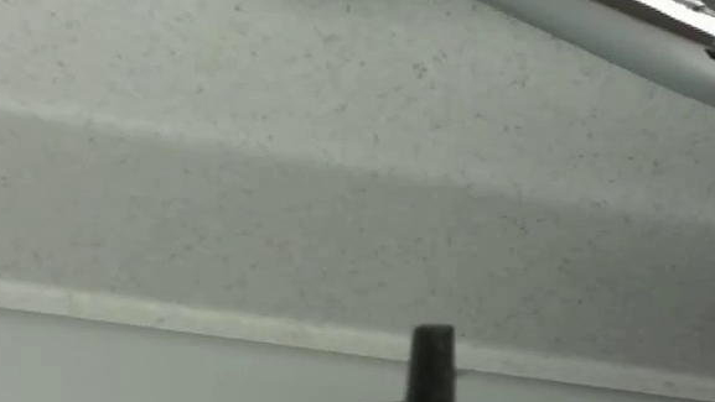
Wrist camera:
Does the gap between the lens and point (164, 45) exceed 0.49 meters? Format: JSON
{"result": false}
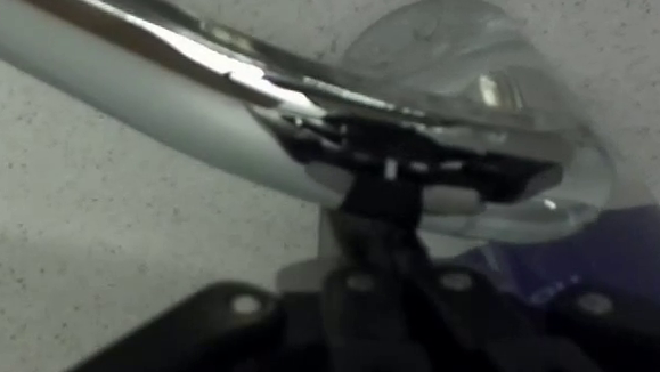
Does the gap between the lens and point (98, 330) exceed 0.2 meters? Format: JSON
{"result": true}
